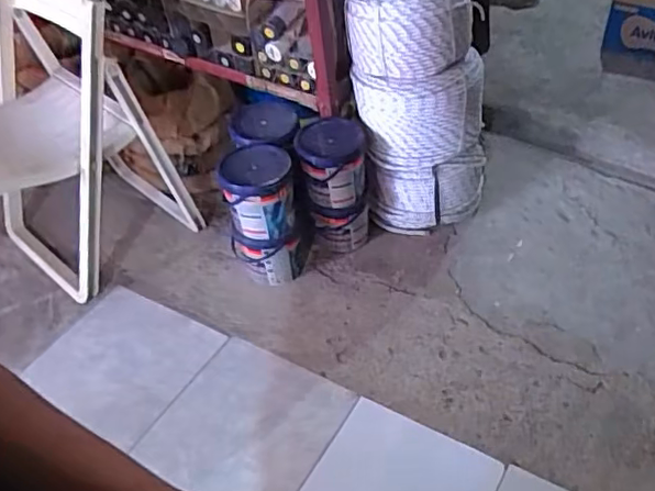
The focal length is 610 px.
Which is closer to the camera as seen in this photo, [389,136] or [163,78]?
[389,136]

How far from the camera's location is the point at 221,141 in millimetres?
2022

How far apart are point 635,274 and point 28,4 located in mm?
1829

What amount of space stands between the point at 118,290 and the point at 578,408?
1.317 meters

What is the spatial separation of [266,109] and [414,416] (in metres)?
1.002

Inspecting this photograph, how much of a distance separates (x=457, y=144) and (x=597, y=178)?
614 millimetres

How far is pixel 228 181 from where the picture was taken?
5.193ft

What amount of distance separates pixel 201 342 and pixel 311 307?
30.3 centimetres

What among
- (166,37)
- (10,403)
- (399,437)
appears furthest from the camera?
(166,37)

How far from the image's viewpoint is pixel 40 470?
409mm

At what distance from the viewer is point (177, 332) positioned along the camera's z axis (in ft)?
5.782

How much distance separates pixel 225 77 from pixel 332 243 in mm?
609

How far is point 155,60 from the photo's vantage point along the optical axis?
2.064 m

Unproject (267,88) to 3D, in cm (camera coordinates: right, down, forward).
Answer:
(-15.7, -45.1, 185.6)

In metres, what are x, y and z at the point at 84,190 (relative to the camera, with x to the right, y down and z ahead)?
(-0.591, -0.133, 1.681)

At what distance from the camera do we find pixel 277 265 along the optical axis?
5.805 ft

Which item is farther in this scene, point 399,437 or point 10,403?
point 399,437

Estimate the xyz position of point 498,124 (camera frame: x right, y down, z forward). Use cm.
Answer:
(62.9, -43.8, 218.0)

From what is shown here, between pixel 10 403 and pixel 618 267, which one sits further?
pixel 618 267

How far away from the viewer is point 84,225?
1733 mm

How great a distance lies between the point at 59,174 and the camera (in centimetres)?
162.8

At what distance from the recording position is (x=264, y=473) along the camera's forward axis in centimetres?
142.4

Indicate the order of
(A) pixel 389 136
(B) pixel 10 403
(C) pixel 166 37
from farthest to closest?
1. (C) pixel 166 37
2. (A) pixel 389 136
3. (B) pixel 10 403
